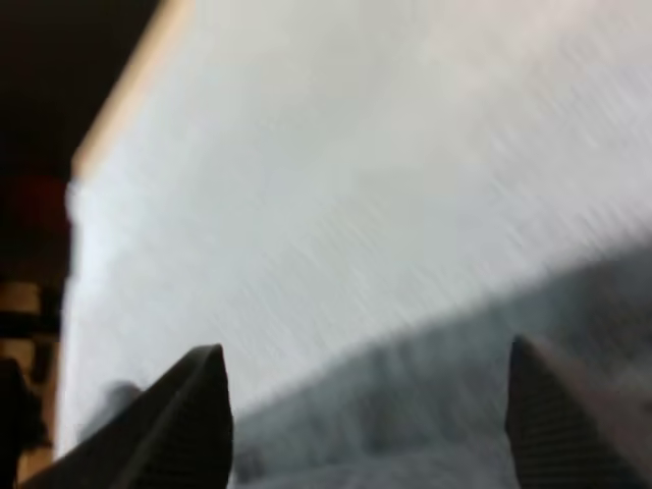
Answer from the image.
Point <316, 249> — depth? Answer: 31.0 centimeters
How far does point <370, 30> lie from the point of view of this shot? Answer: 29.6 centimeters
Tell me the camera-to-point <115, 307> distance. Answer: 55.2 centimeters
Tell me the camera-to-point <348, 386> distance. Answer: 27.2 centimeters
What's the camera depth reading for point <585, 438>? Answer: 9.0 centimeters
